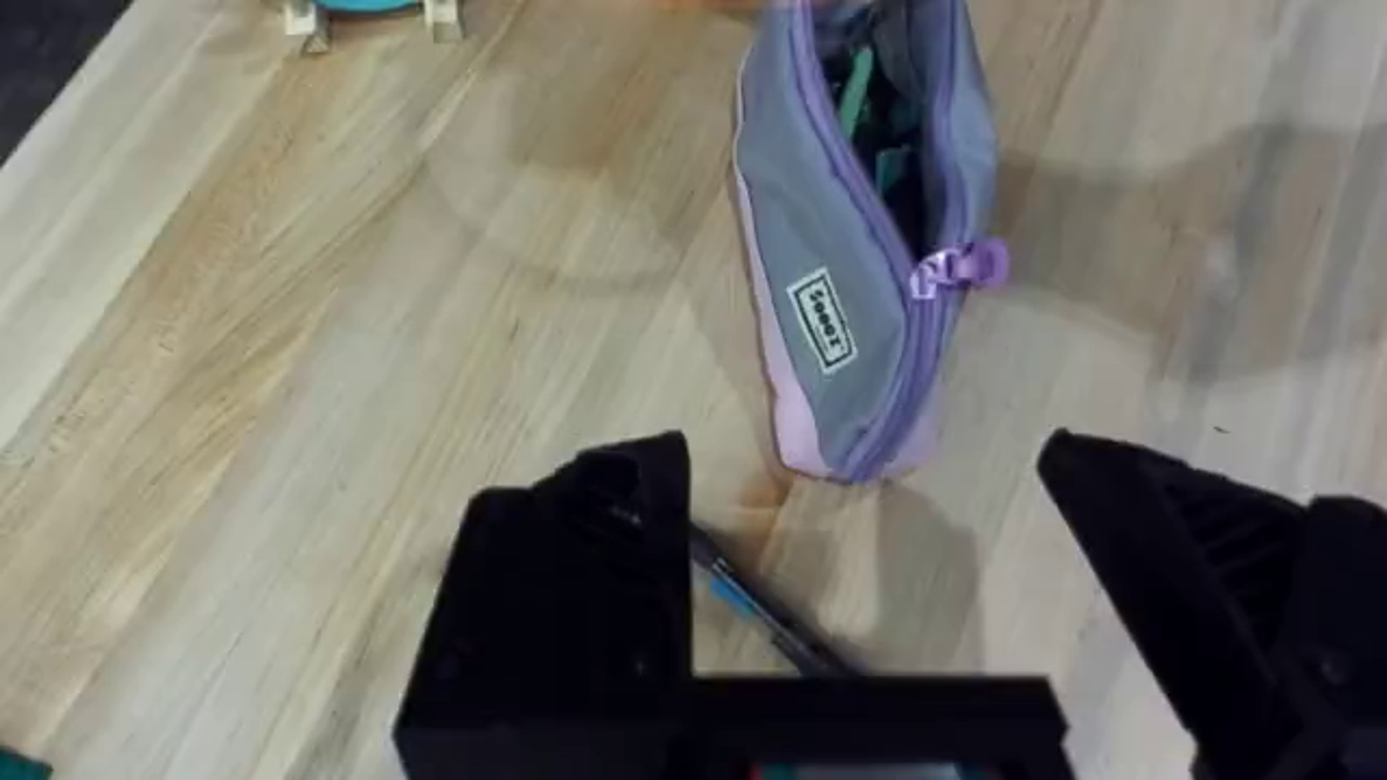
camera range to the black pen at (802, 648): 32.9 centimeters
